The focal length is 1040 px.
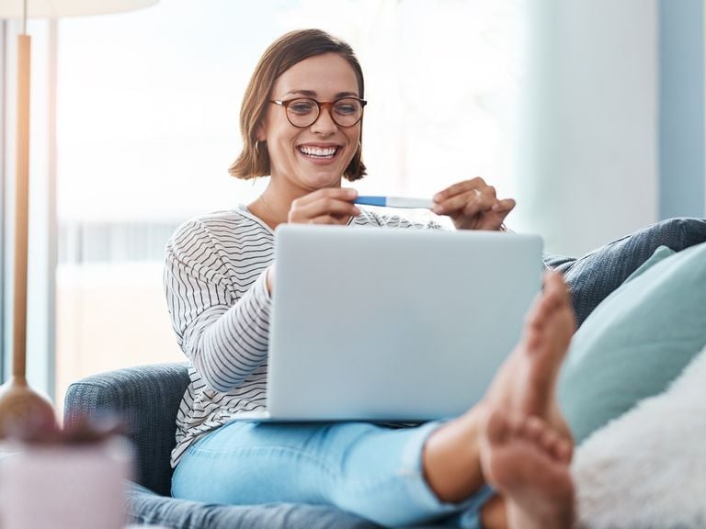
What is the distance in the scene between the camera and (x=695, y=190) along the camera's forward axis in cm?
307

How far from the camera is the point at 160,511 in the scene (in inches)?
52.9

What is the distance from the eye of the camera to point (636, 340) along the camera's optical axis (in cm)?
120

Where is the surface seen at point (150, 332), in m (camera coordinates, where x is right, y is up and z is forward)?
(-0.66, -0.22, 3.35)

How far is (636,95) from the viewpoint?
10.3 feet

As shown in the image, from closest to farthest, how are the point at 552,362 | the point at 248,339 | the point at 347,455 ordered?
the point at 552,362, the point at 347,455, the point at 248,339

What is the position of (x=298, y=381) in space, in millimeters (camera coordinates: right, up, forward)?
(-66, -141, 1244)

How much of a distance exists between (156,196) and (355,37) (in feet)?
2.64

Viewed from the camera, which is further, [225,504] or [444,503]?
[225,504]

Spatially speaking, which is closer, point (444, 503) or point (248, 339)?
point (444, 503)

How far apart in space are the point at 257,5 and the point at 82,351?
1226 millimetres

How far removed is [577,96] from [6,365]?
1.93 m

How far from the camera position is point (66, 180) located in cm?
321

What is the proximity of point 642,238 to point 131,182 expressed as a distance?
199 centimetres

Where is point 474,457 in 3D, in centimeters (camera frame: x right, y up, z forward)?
(12, -20, 104)

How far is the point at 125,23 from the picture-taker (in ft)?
10.6

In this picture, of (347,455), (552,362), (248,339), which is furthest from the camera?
(248,339)

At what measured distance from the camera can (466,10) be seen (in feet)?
10.4

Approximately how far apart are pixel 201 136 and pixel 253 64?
0.28m

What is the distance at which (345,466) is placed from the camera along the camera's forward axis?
4.02 feet

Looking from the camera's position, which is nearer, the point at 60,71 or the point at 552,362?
the point at 552,362

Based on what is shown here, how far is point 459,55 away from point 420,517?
2.26 metres

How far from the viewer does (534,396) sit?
98 cm
